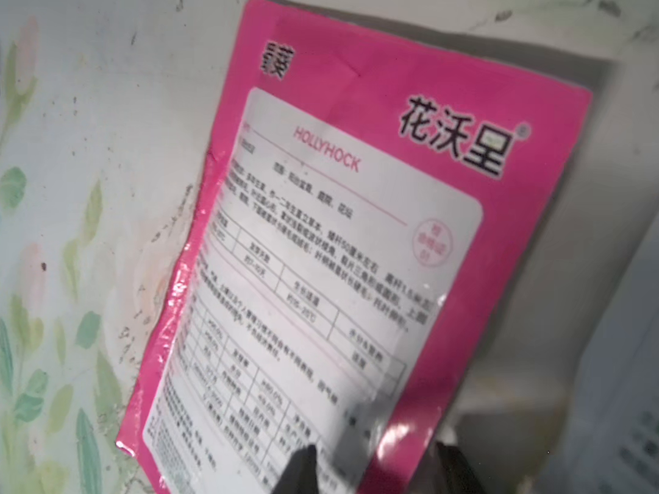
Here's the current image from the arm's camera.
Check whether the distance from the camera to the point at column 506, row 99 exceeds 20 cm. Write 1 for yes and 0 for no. 0
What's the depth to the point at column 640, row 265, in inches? That's 2.8 in.
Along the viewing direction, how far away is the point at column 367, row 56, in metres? About 0.107 m from the camera.
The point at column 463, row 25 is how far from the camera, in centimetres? 9.1 cm, roughly.
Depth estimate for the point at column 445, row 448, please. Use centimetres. Looks like 9.1 cm.
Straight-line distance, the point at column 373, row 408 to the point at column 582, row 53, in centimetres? It comes to 8.9 cm.
